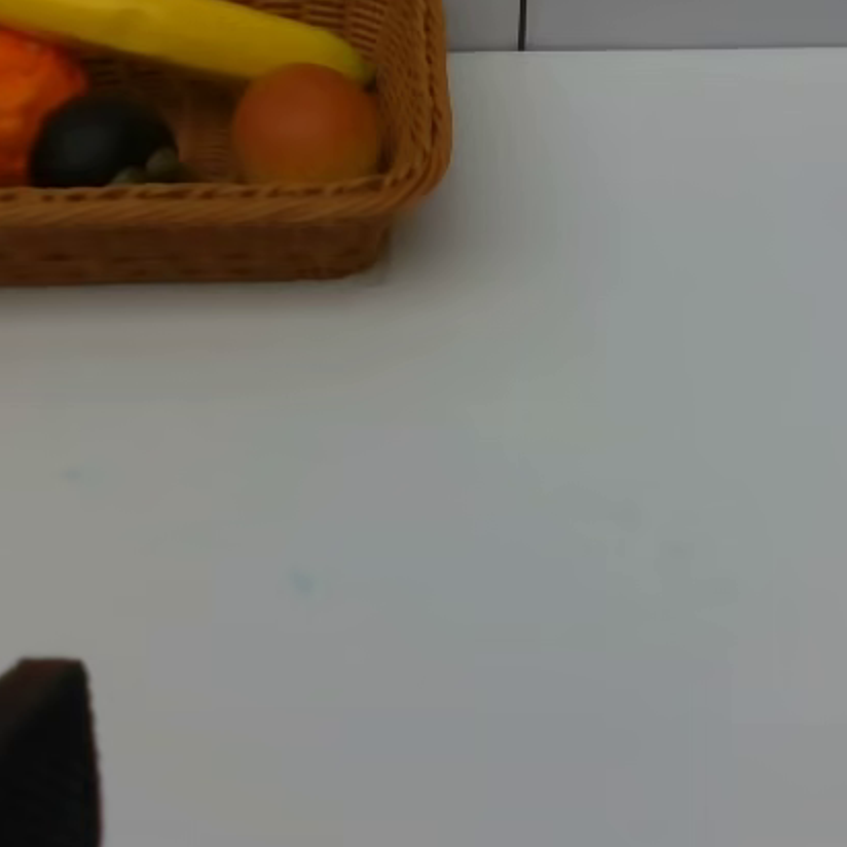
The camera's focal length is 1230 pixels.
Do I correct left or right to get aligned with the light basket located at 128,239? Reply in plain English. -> The answer is left.
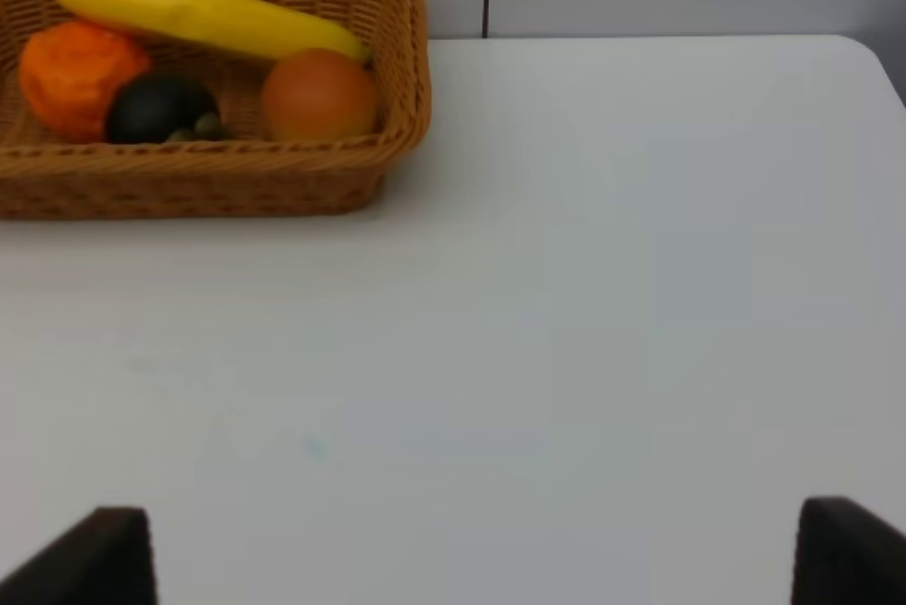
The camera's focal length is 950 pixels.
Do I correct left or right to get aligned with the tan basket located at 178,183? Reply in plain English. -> The answer is left.
